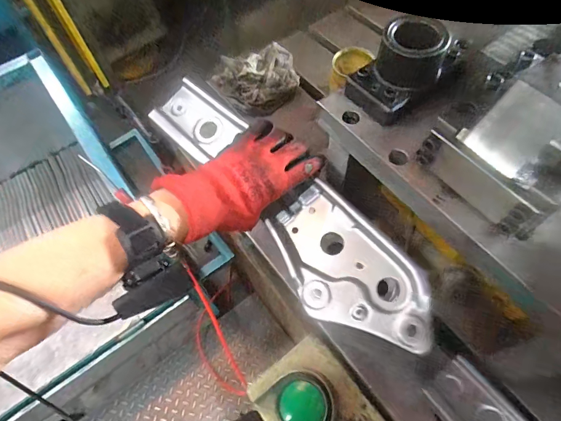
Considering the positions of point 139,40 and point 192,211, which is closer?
point 192,211

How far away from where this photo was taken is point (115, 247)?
316 millimetres

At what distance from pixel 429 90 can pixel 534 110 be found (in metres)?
0.134

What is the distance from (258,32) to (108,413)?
2.103 meters

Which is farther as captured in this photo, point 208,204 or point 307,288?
point 307,288

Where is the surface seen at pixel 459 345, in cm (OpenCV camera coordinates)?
(24.2, 18.3, 50.4)

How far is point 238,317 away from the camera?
1320 mm

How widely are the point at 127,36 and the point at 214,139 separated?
2.346m

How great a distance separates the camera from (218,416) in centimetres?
117.2

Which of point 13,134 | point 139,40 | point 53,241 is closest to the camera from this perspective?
point 53,241

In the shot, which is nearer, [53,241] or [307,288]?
[53,241]

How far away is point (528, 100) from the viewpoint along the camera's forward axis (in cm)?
32.5

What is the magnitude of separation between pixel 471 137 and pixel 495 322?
26.8cm

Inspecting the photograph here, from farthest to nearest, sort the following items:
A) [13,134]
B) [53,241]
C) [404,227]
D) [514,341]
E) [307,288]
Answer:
[13,134]
[404,227]
[514,341]
[307,288]
[53,241]

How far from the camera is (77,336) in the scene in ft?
3.222

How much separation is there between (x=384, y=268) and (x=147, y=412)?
1126 mm

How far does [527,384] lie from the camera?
1.486 feet

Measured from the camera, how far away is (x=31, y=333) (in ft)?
0.922

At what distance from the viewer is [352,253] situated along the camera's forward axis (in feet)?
1.334

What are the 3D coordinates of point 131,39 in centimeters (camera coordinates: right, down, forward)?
(-96.4, -111.1, 241.5)

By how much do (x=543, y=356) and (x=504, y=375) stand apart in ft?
0.166

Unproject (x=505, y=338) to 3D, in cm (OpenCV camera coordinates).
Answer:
(28.5, 16.1, 47.0)

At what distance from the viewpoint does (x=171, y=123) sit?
1.620ft
